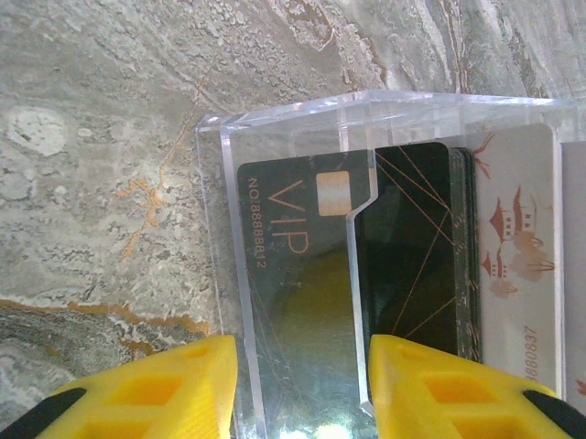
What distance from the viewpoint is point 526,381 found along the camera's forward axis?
0.215ft

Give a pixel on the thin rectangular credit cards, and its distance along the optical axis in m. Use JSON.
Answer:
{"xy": [412, 257], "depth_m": 0.091}

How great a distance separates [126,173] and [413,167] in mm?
71

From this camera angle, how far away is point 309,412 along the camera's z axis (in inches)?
4.10

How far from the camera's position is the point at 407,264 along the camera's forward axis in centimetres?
9.1

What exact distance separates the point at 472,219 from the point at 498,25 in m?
0.217

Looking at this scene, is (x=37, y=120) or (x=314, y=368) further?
(x=314, y=368)

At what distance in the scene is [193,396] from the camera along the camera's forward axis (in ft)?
0.202

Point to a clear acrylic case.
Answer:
(367, 103)

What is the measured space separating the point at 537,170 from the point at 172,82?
0.096 meters

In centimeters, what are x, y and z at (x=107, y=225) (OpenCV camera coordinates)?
(-4.6, 0.1, 8.6)

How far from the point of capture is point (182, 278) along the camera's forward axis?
0.099 meters

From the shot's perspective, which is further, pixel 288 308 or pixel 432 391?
pixel 288 308

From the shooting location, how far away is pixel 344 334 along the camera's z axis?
0.098 m

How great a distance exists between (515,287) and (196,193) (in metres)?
0.090

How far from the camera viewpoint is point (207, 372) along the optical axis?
2.73 inches

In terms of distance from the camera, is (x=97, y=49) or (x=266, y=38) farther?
(x=266, y=38)

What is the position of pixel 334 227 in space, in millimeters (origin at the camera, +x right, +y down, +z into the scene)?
(10, 2, 94)

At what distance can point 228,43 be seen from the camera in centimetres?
10.6
